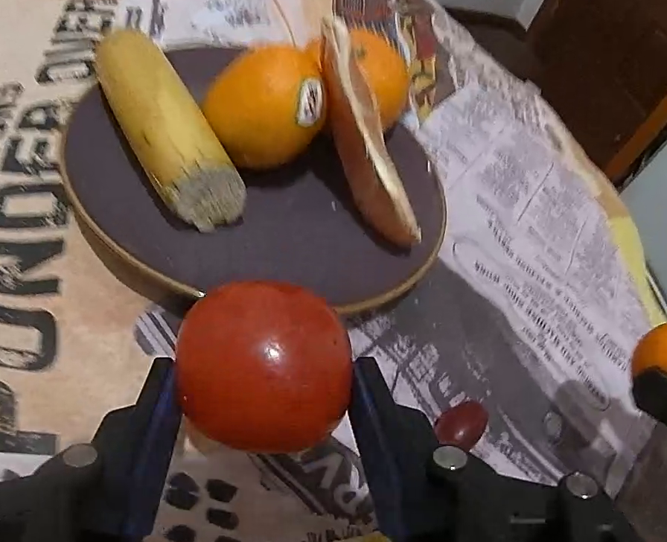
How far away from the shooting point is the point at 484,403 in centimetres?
20.0

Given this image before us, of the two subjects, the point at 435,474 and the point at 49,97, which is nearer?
the point at 435,474

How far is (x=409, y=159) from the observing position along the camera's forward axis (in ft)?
0.836

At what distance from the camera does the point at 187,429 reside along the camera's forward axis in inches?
5.86

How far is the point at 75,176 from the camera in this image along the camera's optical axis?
162 mm

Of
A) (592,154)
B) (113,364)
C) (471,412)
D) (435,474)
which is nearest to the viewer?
(435,474)

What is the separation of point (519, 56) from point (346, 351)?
2145mm

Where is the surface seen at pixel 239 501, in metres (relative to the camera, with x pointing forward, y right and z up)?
(0.142, -0.030, -0.080)

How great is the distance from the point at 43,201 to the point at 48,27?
16.9cm

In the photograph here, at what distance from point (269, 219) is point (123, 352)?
3.54 inches

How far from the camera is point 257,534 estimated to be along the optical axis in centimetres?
13.7

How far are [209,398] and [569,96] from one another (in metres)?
2.187

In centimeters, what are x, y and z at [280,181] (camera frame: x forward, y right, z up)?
(22.3, -2.6, 4.4)

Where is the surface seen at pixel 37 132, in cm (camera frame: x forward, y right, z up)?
(19.1, -15.0, 7.1)

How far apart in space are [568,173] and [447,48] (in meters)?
0.154

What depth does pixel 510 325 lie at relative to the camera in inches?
8.92

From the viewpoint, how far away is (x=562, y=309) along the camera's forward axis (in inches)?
9.61

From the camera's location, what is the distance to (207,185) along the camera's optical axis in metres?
0.172

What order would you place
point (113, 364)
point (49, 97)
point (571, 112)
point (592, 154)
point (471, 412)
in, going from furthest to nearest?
point (571, 112) > point (592, 154) > point (49, 97) > point (471, 412) > point (113, 364)

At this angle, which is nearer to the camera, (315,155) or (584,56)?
(315,155)

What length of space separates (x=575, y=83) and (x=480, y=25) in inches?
20.22

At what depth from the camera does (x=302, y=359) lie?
0.339 feet

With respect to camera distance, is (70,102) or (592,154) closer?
(70,102)
